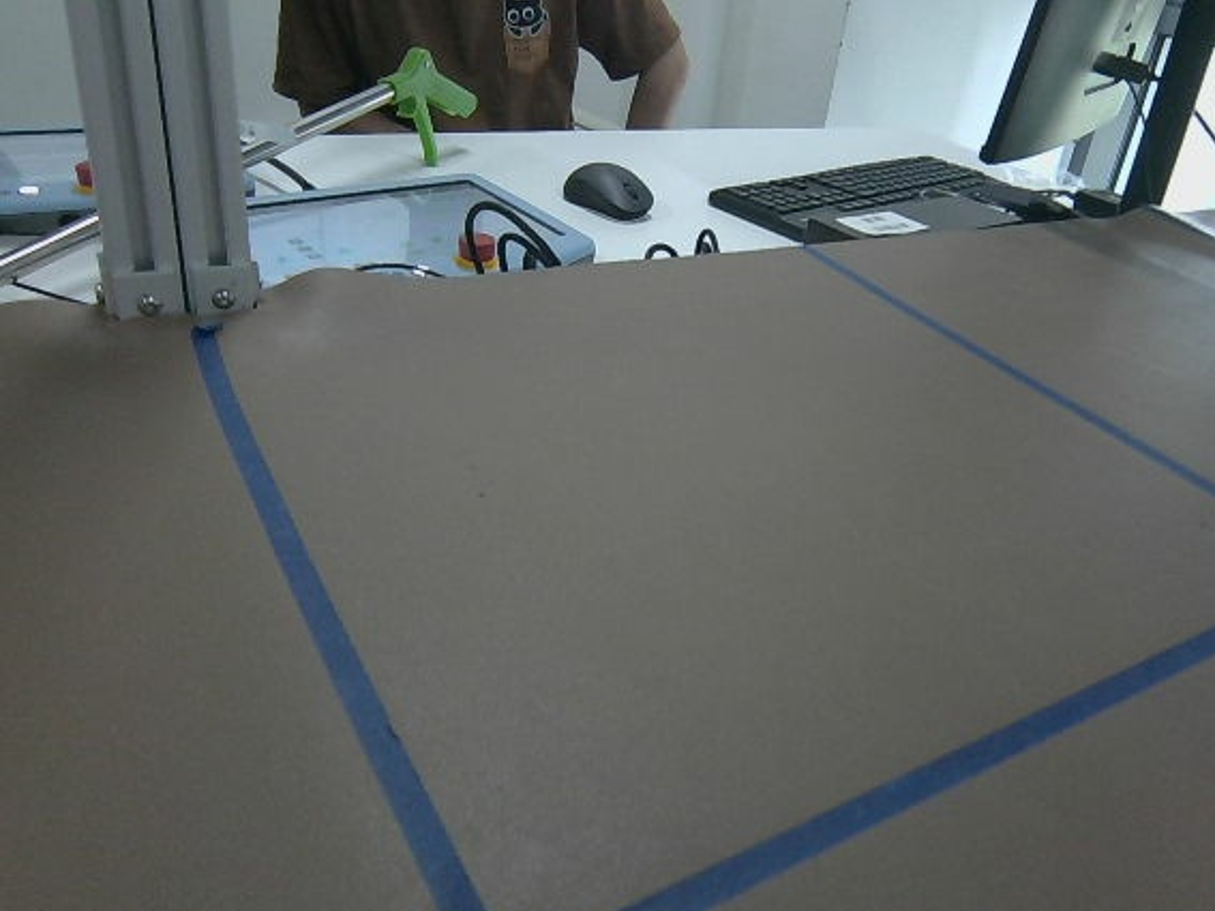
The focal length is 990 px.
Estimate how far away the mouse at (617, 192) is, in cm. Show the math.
True span ≈ 9.0 cm
Endpoints: (570, 174), (650, 205)
Span in the image = √((650 − 570)² + (205 − 174)²) = 86 px
Depth = focal length × true span ÷ span in the image = 990 × 9.0 ÷ 86 = 103.6 cm
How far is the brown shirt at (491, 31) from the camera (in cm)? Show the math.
True span ≈ 58.3 cm
Endpoints: (279, 31), (678, 31)
Span in the image = 678 − 279 = 399 px
Depth = focal length × true span ÷ span in the image = 990 × 58.3 ÷ 399 = 144.7 cm
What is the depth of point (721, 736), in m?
0.299
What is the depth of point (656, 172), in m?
1.179
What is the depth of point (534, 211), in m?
0.902
